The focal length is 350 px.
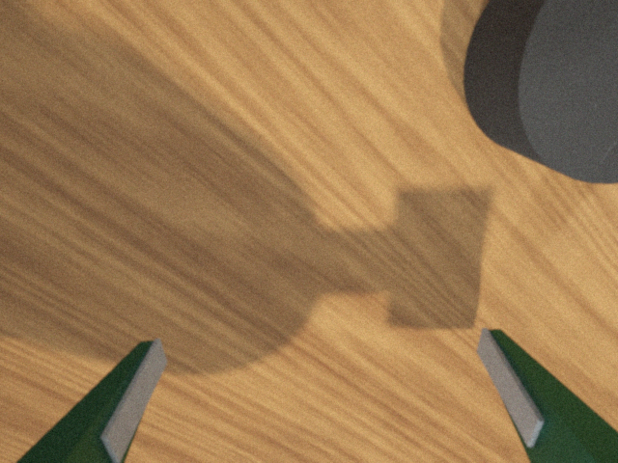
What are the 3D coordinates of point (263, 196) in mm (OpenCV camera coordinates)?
(-14, -11, 107)

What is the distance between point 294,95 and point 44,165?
0.08 metres

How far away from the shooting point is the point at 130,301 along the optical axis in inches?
4.95

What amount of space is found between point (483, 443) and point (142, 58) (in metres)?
0.20

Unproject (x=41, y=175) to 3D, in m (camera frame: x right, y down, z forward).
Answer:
(-0.079, -0.017, 0.106)

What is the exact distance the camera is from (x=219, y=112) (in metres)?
0.10

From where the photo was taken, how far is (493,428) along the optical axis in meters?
0.15

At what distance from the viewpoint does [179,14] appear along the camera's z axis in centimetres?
8.7

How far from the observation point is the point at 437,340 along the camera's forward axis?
5.14 inches

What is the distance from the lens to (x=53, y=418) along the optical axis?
15.4 cm

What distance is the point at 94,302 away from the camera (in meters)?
0.13

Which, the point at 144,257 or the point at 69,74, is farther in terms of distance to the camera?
the point at 144,257

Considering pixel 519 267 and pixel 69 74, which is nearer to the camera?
pixel 69 74

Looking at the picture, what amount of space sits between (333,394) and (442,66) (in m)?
0.13

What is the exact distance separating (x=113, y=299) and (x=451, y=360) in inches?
5.07

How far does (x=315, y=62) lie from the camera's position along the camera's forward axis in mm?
90

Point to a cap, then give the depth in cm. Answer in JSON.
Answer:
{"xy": [603, 82], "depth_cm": 6.4}
